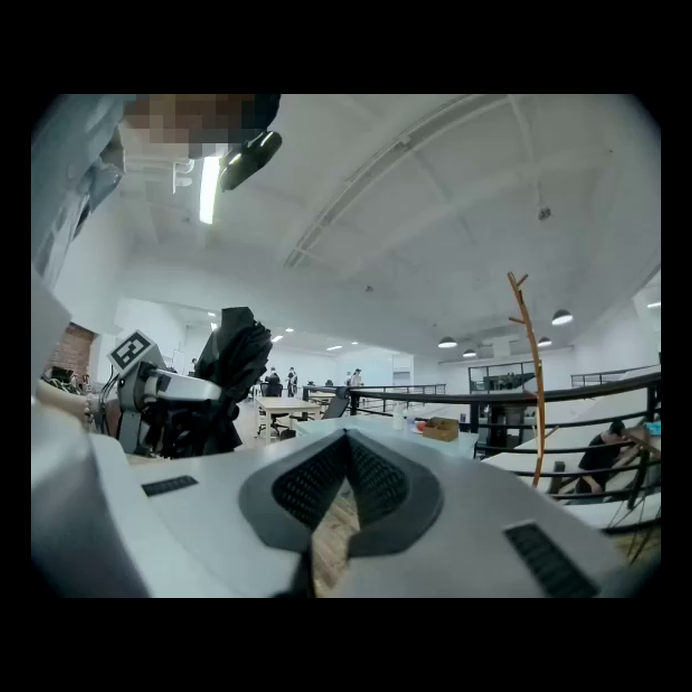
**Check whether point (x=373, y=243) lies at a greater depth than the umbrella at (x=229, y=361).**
yes

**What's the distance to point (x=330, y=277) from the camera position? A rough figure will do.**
3.8 meters

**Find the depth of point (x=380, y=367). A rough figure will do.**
5.7 meters

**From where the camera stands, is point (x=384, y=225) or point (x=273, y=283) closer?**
point (x=384, y=225)

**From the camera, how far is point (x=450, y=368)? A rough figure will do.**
6.1 meters

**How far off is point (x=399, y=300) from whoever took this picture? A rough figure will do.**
4.6 meters

